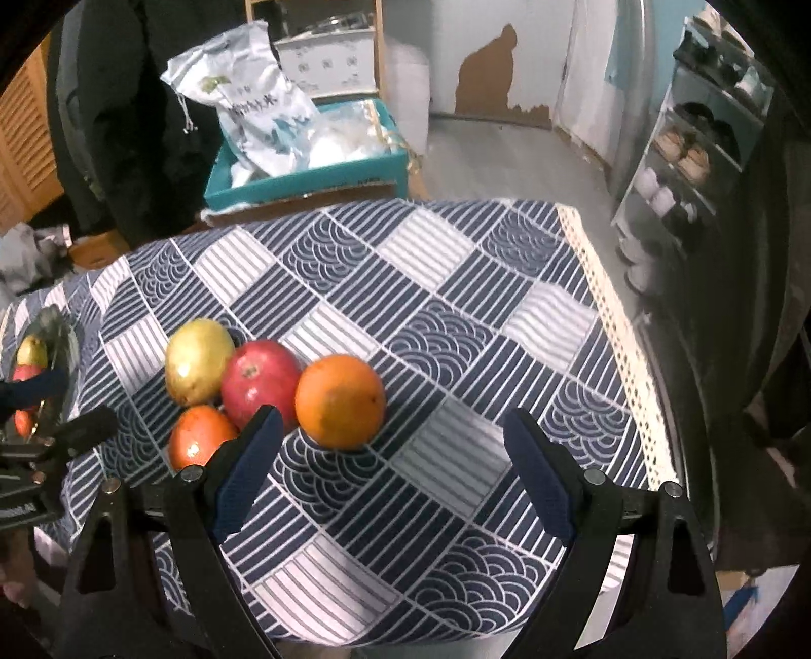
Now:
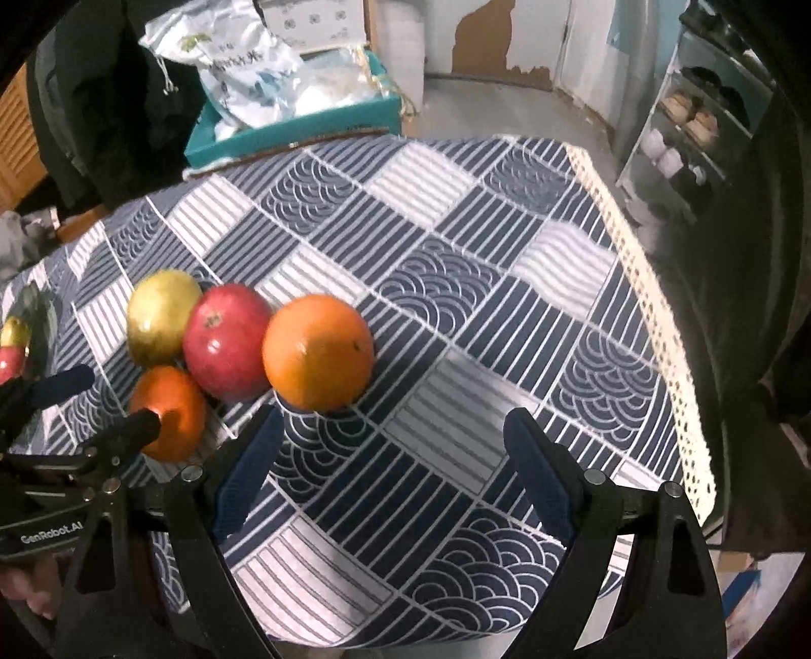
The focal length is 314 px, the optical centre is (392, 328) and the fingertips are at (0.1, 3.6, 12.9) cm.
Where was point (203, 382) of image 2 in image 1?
[240, 424]
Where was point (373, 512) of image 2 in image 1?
[383, 531]
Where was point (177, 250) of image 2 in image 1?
[204, 296]
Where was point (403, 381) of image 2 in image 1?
[408, 425]
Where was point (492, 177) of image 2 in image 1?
[489, 241]
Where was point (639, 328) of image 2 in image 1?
[614, 378]
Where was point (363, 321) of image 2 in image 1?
[376, 374]
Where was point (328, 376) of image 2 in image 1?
[349, 423]
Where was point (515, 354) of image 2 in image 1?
[503, 402]
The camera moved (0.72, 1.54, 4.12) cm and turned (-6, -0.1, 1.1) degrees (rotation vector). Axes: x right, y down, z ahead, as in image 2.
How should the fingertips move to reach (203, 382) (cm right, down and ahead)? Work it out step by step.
Same point in image 1: (240, 424)
Lens distortion: too large to triangulate
Estimated depth ≈ 16.1 cm
Right of the camera ≈ -11.3 cm
Down from the camera ≈ 3.3 cm
From the fingertips = (right, down, depth) − fingertips = (-11.3, 3.3, 16.1) − (0.1, 3.6, 12.9) = (-11.4, -0.3, 3.2) cm
Between the fingers? no
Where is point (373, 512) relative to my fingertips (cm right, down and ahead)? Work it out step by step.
Same point in image 1: (383, 531)
Lens distortion: too large to triangulate
Estimated depth ≈ 15.7 cm
Right of the camera ≈ -1.1 cm
Down from the camera ≈ 10.6 cm
From the fingertips = (right, down, depth) − fingertips = (-1.1, 10.6, 15.7) − (0.1, 3.6, 12.9) = (-1.2, 7.0, 2.8) cm
Between the fingers? no
